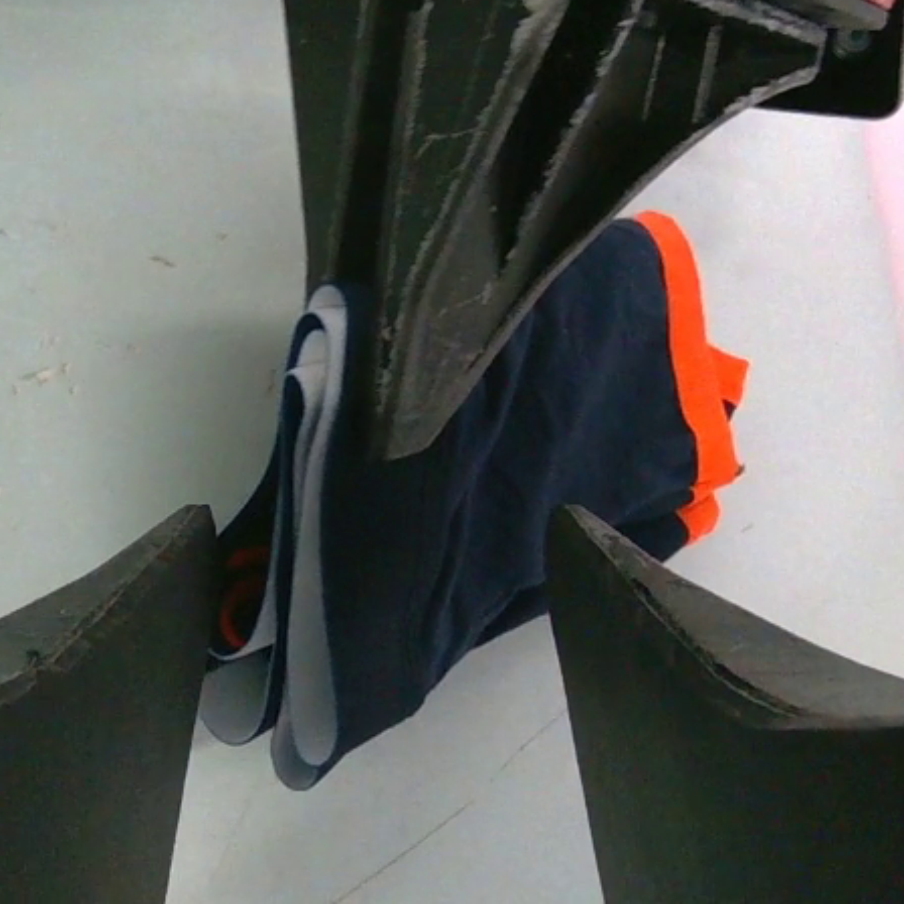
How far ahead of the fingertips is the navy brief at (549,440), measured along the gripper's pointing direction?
Something like 2 inches.

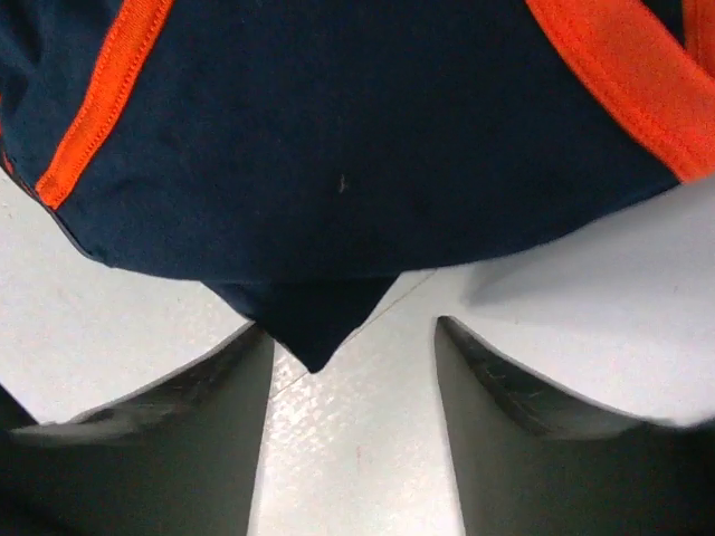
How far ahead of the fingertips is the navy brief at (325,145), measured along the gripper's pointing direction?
Something like 1 inch.

